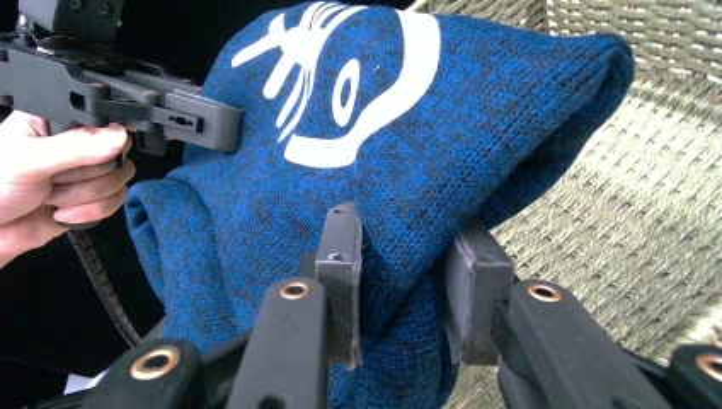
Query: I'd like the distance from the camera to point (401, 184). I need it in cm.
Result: 9 centimetres.
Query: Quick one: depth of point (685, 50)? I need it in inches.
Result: 11 inches.
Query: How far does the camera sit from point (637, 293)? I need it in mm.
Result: 214 millimetres.
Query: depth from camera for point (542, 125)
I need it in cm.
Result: 7 centimetres.
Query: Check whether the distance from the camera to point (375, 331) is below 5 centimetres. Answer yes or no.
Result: No.
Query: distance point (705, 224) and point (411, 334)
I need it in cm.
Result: 24 centimetres.
